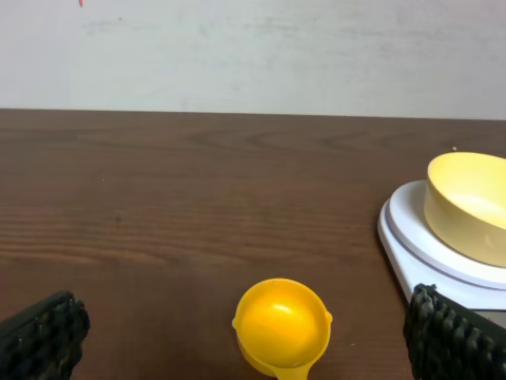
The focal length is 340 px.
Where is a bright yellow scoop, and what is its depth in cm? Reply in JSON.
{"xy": [284, 318], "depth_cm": 25.7}
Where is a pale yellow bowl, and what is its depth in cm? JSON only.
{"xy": [504, 214], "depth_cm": 31.6}
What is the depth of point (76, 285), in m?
0.28
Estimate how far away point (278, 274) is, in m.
0.30
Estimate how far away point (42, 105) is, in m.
0.57
